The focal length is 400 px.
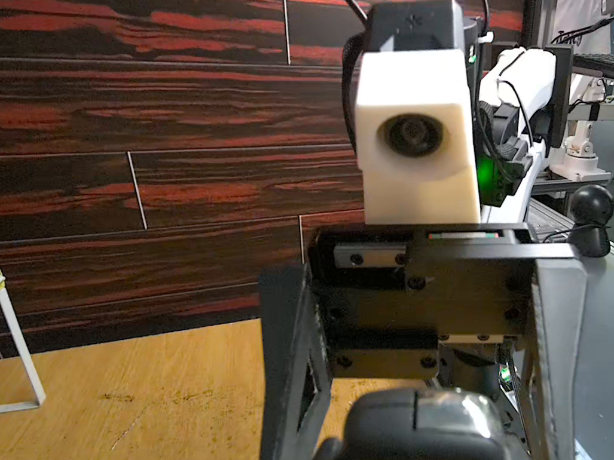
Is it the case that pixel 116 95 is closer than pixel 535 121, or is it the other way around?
pixel 535 121

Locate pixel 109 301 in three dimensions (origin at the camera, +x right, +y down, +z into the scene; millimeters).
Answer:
(-281, 102, 705)

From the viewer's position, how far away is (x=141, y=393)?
1.923 ft

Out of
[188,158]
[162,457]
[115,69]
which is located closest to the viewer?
[162,457]

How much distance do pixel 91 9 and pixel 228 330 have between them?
0.44 metres

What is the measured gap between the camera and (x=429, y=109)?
10.7cm

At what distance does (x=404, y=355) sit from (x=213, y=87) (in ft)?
1.72

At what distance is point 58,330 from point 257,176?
36.0 cm

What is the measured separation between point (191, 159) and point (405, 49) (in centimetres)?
56.3

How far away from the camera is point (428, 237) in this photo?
167 mm

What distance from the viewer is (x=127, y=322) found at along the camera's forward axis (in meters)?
0.72

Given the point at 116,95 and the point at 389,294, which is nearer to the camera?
the point at 389,294

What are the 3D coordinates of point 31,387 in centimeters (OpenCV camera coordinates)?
(-33.5, 18.9, 62.4)

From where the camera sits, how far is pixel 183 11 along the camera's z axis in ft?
1.89

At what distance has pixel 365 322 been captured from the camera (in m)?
0.18

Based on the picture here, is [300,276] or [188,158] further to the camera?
[188,158]

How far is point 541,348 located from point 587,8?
753 mm

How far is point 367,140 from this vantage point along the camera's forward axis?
4.57 inches

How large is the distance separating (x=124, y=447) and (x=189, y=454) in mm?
77

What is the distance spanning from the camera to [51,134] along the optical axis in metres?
0.62

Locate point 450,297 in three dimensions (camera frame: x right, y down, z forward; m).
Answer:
(0.062, 0.028, 0.162)

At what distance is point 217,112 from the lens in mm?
624

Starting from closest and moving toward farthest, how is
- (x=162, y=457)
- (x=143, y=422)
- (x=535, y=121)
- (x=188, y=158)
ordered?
1. (x=535, y=121)
2. (x=162, y=457)
3. (x=143, y=422)
4. (x=188, y=158)
